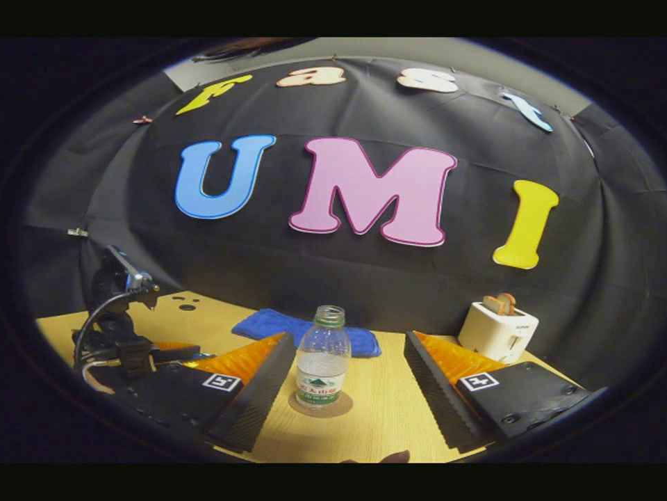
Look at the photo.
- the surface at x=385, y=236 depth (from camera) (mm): 611
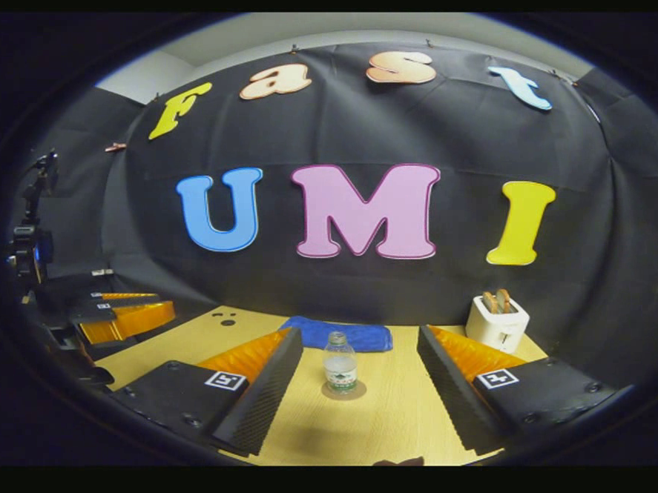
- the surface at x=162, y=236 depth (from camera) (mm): 754
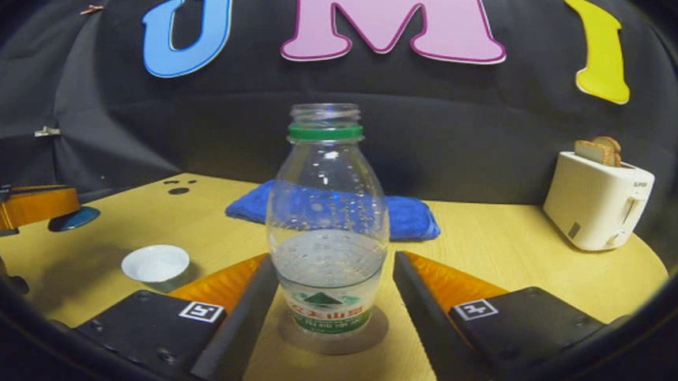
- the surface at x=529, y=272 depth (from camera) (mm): 230
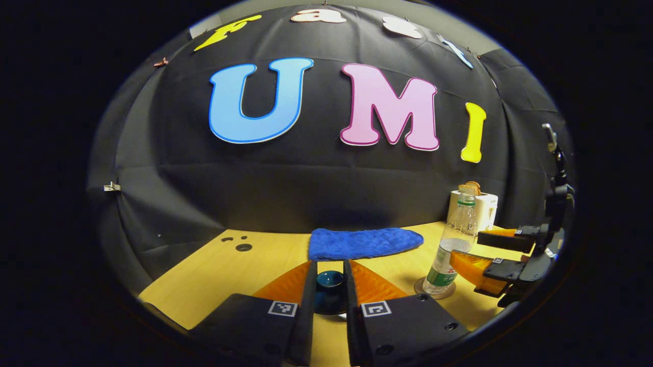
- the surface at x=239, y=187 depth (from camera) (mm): 455
